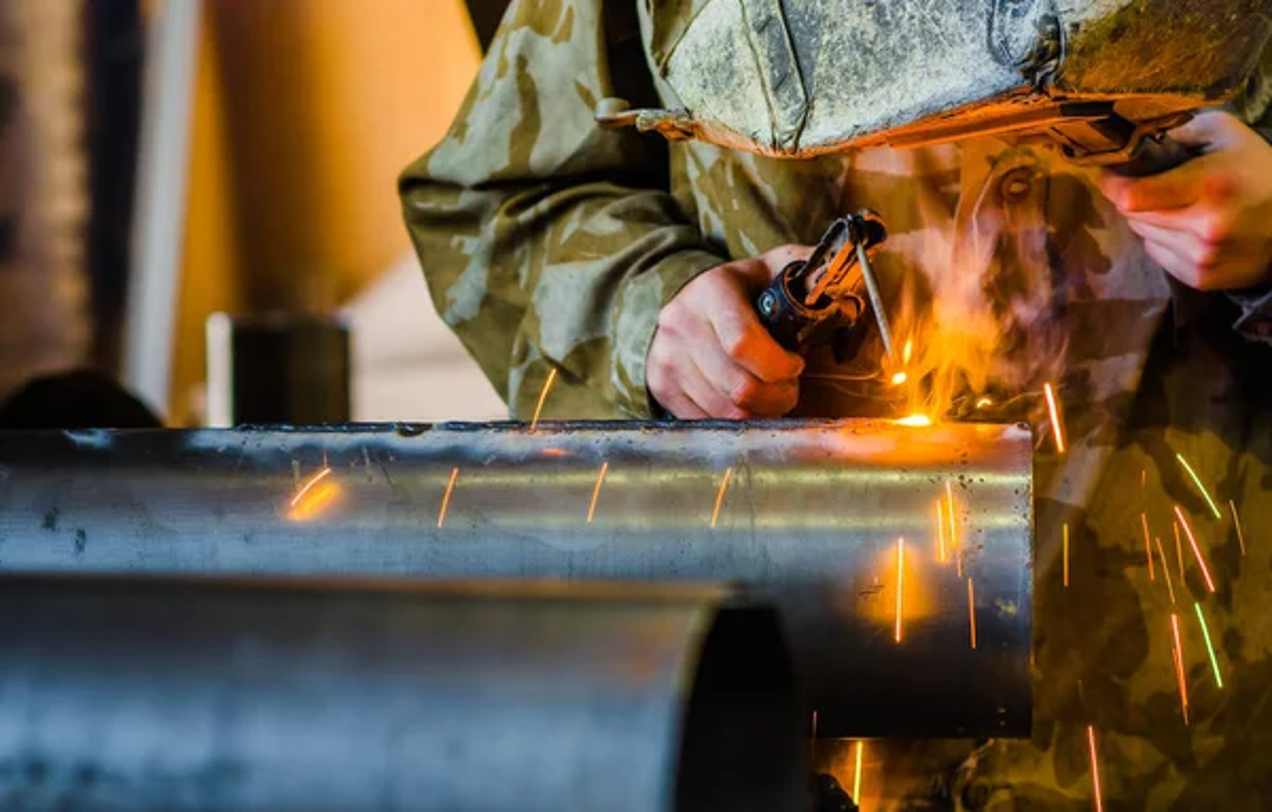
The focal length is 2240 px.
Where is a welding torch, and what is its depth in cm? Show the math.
Pixel: (827, 287)
Edges: (779, 342), (882, 221)
Size in the image = sqrt((882 - 779)^2 + (342 - 221)^2) = 159 px
True size ≈ 9.0 cm
Depth = focal length * true size / size in the image = 2240 * 9.0 / 159 = 126.8 cm
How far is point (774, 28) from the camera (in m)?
1.110
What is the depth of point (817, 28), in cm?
109.7
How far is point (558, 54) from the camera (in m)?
1.525
